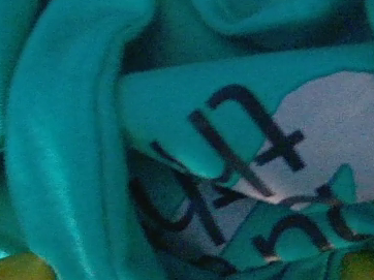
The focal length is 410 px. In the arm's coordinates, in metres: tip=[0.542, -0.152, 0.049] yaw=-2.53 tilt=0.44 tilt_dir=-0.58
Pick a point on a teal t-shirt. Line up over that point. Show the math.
Teal t-shirt: pixel (64, 75)
Spot straight below the gripper: (194, 271)
Offset right in the image ≈ -0.018 m
Offset up in the image ≈ 0.043 m
Image right, in the arm's axes = (cos(yaw), sin(yaw)) = (cos(-2.53), sin(-2.53)) = (-0.819, -0.574)
Image up, in the arm's axes = (-sin(yaw), cos(yaw)) = (0.574, -0.819)
Move = offset right · image right + offset up · image up = -0.018 · (-0.819, -0.574) + 0.043 · (0.574, -0.819) = (0.039, -0.025) m
Goal = tip + move = (0.542, -0.152) + (0.039, -0.025) = (0.581, -0.177) m
Length of the move = √(0.039² + (-0.025)²) = 0.046 m
Lined up to begin with (within 0.02 m)? 0.046 ≥ 0.02, so no
